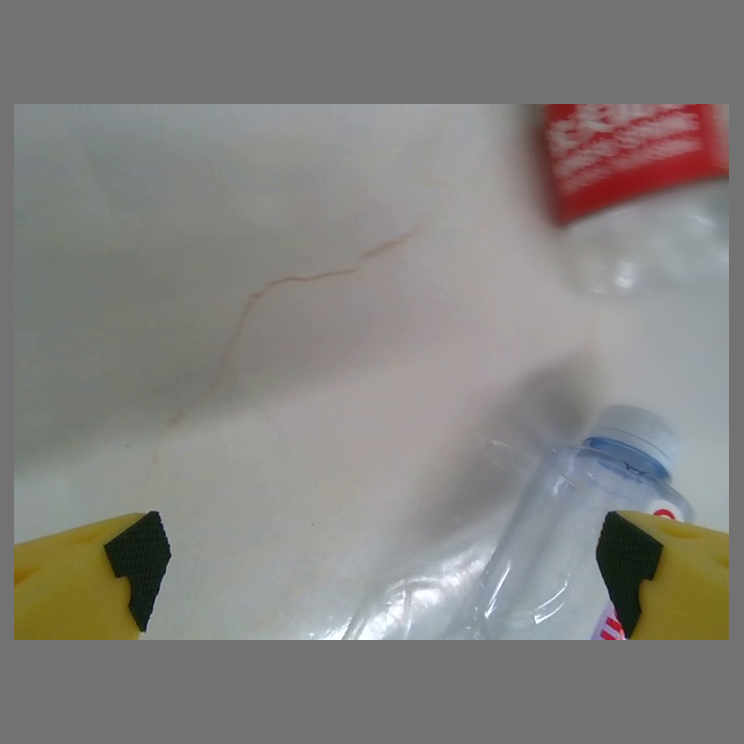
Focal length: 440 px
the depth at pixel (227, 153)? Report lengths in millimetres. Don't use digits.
One hundred fifty-two millimetres

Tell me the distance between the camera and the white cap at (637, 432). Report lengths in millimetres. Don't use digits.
One hundred seventy-five millimetres

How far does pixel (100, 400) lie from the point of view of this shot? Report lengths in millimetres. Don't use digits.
One hundred thirty-four millimetres

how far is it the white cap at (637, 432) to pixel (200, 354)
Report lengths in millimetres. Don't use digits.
One hundred sixty-nine millimetres

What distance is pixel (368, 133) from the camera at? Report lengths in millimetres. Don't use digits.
One hundred seventy-two millimetres

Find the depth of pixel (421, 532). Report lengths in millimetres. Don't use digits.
One hundred seventy-three millimetres

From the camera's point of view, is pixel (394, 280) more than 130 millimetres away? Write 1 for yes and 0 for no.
1

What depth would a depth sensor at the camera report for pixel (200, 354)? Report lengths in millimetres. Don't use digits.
One hundred forty-six millimetres

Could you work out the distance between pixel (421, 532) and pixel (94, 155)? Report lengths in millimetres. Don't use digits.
One hundred seventy-three millimetres

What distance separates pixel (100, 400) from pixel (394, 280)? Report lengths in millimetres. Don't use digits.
One hundred ten millimetres

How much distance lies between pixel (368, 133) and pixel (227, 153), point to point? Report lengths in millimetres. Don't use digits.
Fifty-six millimetres

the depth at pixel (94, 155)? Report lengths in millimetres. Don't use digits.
One hundred thirty-six millimetres

